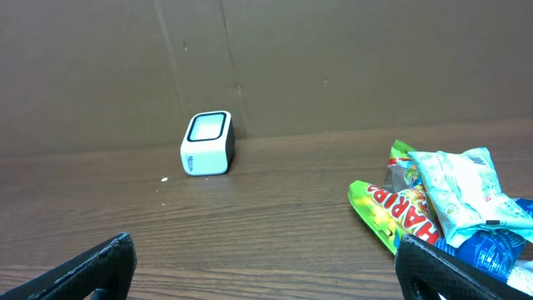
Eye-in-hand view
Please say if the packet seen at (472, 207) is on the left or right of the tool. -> Right, I think.
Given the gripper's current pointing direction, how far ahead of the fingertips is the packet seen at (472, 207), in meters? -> It's 0.128 meters.
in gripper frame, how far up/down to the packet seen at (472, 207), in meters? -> Shift 0.077 meters down.
